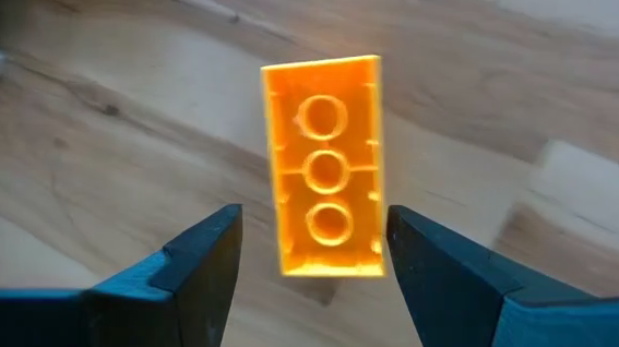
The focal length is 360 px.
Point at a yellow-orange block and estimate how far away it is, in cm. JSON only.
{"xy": [325, 168], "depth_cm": 10.2}
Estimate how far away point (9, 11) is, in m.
0.143
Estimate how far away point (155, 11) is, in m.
0.131
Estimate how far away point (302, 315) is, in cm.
14.2
